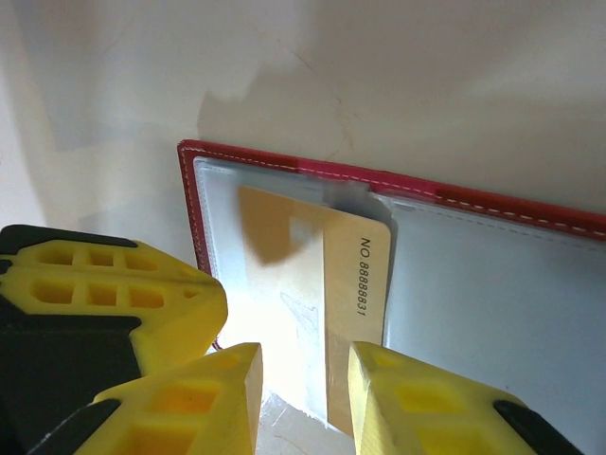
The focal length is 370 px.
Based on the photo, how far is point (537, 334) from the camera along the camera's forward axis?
3.26 inches

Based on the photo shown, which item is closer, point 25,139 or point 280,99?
point 280,99

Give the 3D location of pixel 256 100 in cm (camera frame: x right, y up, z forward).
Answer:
(-1.4, 4.0, 11.6)

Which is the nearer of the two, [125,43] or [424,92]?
[424,92]

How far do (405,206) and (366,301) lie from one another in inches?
1.35

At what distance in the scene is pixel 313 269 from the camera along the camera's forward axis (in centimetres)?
12.2

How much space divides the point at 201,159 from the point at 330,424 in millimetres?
118

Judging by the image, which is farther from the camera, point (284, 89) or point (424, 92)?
point (284, 89)

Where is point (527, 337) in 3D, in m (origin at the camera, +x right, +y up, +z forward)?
(0.052, -0.025, 0.085)

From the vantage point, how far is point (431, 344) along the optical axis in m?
0.10

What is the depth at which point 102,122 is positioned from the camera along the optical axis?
0.629 ft

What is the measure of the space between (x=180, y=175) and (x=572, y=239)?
14.0 cm

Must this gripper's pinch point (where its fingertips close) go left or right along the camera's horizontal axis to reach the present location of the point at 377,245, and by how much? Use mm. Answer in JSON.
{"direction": "right", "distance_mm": 19}

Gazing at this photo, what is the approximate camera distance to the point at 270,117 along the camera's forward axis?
0.12m

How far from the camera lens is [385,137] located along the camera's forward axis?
92 mm

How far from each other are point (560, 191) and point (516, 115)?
0.02 meters

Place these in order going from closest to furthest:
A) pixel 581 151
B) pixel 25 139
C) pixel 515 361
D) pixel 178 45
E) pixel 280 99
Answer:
pixel 581 151, pixel 515 361, pixel 280 99, pixel 178 45, pixel 25 139

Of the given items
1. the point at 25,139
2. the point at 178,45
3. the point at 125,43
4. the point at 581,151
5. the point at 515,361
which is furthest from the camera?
the point at 25,139

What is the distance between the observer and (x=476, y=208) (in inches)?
3.26

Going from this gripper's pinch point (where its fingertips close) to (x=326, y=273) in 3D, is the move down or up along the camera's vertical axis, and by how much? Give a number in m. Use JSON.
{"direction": "up", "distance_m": 0.019}

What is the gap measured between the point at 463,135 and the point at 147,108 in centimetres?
13.2

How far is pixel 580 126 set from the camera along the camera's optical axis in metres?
0.07

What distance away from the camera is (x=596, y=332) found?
0.246 feet

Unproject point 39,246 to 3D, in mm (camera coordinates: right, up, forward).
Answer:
(-82, -6, 115)

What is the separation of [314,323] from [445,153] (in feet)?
0.25

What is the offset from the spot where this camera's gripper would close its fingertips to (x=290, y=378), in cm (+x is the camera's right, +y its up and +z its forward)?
(-0.6, -3.1, 6.5)

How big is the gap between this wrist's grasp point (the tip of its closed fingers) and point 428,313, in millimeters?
35
